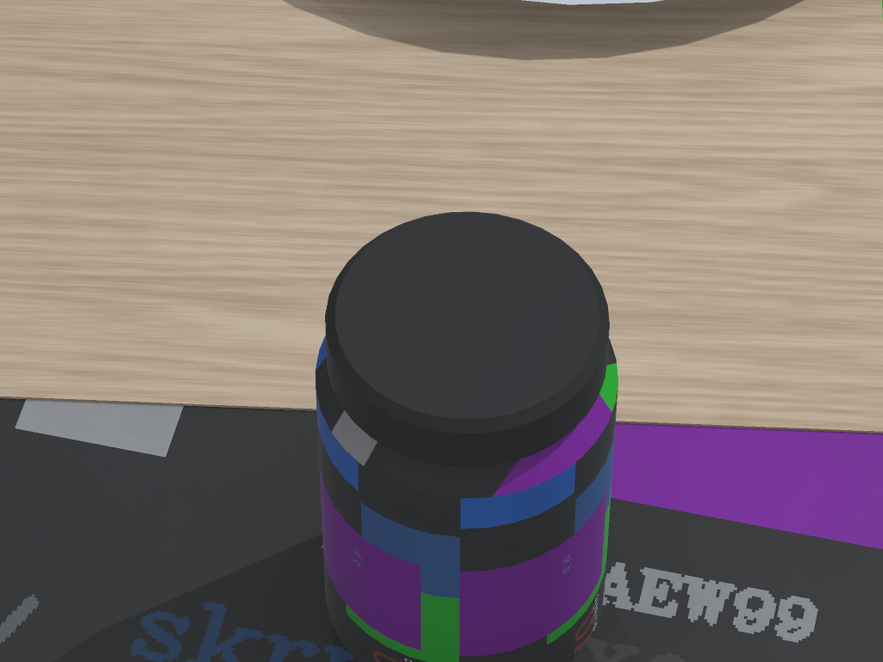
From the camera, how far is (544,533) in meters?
0.69

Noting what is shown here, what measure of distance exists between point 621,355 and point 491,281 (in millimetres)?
121

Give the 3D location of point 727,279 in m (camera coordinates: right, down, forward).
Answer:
(0.068, -0.012, 0.815)

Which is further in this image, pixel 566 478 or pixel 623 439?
pixel 623 439

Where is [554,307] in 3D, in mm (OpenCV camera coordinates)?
(22, -5, 681)

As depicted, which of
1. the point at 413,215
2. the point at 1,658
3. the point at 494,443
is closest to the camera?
the point at 494,443

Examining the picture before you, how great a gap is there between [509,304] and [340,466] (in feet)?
0.16

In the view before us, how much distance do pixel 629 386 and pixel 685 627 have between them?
67 millimetres

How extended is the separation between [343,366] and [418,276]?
0.03 metres

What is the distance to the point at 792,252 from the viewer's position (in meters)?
0.82

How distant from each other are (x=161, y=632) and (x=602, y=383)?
12.9 cm

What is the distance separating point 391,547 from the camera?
2.287ft

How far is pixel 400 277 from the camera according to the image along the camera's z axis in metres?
0.69

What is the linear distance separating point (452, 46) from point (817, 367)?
132 millimetres

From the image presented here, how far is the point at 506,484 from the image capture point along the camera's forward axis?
677 millimetres

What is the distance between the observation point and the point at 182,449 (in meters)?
0.79

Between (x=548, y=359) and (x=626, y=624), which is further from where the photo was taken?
(x=626, y=624)

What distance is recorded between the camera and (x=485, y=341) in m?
0.68

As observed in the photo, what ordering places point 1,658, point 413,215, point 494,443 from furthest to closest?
point 413,215 → point 1,658 → point 494,443

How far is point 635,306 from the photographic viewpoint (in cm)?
81.0

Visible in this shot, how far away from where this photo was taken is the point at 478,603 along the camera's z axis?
706 mm

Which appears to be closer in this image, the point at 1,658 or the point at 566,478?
the point at 566,478

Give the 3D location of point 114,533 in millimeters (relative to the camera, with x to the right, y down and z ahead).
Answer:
(-73, 45, 770)
